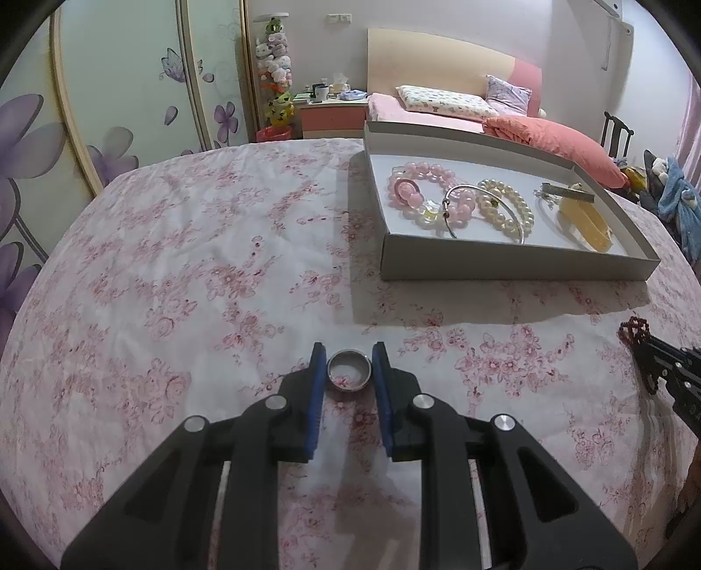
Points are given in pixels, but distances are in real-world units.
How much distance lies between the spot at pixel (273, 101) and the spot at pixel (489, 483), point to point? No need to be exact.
Approx. 2111mm

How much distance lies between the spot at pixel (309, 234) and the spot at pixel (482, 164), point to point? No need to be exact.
Approx. 236mm

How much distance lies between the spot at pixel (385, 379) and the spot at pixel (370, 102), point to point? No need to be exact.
Approx. 1911mm

